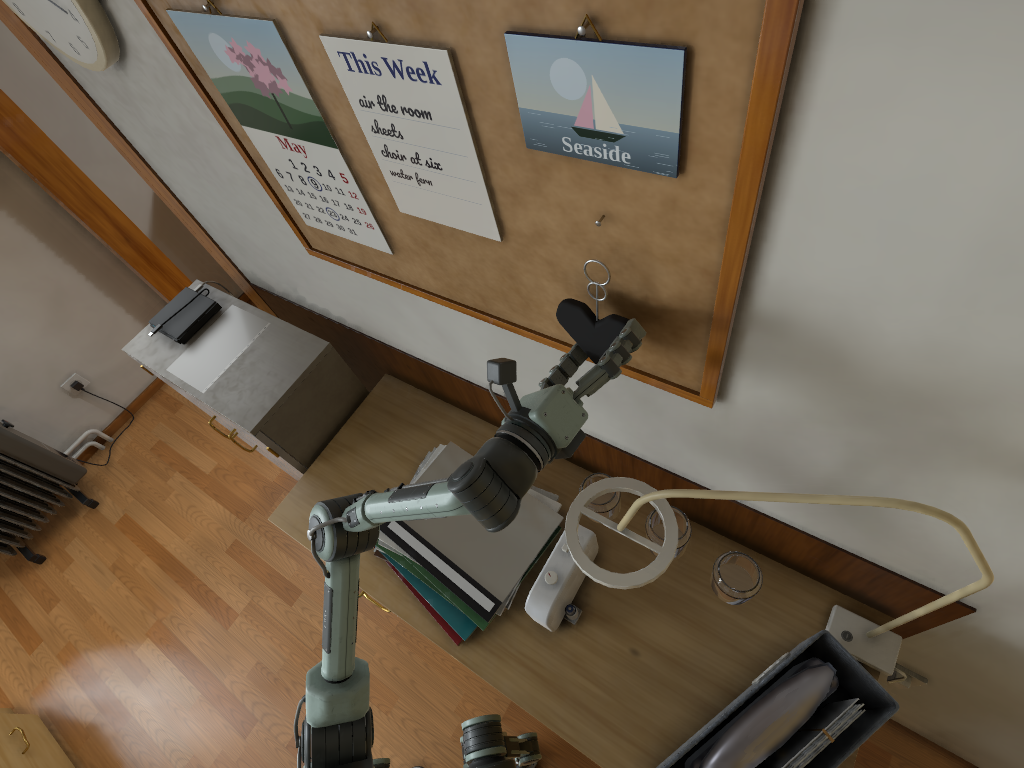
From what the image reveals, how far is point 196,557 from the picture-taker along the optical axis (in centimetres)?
226.4

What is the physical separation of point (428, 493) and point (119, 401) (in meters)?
2.84

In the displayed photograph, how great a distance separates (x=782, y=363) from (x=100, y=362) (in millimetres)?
3006

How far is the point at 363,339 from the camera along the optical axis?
1401mm

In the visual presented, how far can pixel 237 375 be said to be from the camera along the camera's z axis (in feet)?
4.32

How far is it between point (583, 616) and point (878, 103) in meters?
0.96

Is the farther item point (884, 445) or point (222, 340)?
point (222, 340)

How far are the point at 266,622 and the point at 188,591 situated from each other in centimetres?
40.6

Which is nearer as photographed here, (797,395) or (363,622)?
(797,395)

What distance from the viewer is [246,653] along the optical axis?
2.00 meters

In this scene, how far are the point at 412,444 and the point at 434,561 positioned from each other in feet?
1.11

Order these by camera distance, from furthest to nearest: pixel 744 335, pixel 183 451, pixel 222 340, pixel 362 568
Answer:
pixel 183 451 → pixel 222 340 → pixel 362 568 → pixel 744 335

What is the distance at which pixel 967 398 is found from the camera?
1.700 ft

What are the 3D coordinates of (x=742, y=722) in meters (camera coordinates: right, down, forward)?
(0.340, 0.499, 0.796)

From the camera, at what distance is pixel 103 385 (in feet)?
8.62

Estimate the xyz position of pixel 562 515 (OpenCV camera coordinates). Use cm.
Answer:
(11.1, 28.8, 118.1)

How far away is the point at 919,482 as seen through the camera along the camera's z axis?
0.65 m

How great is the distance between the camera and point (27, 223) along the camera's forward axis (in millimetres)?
2169

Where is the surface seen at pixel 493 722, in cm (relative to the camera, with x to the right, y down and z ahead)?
(-4.2, 76.2, 121.4)

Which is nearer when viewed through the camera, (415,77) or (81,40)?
(415,77)

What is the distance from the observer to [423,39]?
0.52 m

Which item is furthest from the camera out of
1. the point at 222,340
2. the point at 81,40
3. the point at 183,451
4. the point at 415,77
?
the point at 183,451

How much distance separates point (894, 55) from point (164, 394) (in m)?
3.24
